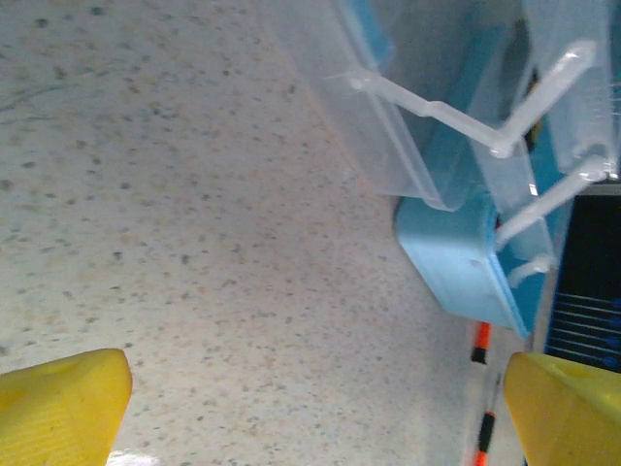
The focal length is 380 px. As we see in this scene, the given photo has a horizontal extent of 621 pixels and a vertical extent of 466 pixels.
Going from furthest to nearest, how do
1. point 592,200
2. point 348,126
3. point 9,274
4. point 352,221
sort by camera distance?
point 592,200 > point 352,221 > point 348,126 > point 9,274

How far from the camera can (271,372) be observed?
202mm

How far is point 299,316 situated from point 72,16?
167mm

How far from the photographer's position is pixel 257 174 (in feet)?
0.613

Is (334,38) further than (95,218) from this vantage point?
Yes

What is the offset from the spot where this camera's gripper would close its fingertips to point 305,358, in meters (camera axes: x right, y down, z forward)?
(-0.004, 0.040, 0.128)

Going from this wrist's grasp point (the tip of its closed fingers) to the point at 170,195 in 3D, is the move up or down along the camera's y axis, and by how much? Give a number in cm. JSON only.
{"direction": "up", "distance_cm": 4.9}

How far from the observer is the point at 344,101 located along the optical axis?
0.192m

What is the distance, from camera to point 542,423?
7.9 cm

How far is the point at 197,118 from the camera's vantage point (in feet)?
0.530

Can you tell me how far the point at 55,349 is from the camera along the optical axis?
12.9cm

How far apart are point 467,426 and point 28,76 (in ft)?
1.586

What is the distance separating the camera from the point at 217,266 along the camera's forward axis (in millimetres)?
174

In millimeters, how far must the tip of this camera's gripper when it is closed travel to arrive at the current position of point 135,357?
91

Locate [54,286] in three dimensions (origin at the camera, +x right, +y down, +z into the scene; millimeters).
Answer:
(-87, 19, 128)

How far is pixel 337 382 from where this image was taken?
0.245 meters

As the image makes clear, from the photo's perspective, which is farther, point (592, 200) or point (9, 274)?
point (592, 200)

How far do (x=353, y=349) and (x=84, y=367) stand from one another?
19.9 cm

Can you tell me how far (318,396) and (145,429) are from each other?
10.9 centimetres

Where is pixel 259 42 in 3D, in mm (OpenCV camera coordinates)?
(-25, -92, 183)

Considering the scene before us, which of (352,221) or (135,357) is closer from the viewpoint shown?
(135,357)

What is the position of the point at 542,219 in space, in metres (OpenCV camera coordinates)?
(0.129, -0.007, 0.207)

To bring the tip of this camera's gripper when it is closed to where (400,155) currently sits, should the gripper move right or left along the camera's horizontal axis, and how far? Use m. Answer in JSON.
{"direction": "right", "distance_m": 0.045}

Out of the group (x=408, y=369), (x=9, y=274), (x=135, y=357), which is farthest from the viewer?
(x=408, y=369)

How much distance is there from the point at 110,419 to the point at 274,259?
0.391 feet

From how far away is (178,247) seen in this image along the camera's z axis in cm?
15.9

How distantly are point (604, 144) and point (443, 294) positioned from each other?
0.185 metres
